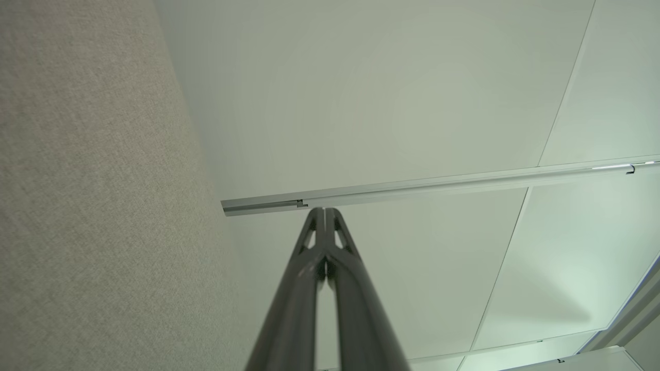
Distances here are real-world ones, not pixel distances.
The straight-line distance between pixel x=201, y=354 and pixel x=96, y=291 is 0.172 m.
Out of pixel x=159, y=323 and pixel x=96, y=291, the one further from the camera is pixel x=159, y=323.
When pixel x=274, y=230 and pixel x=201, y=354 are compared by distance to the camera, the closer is pixel x=201, y=354.
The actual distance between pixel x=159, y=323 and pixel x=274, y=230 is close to 0.628 m.
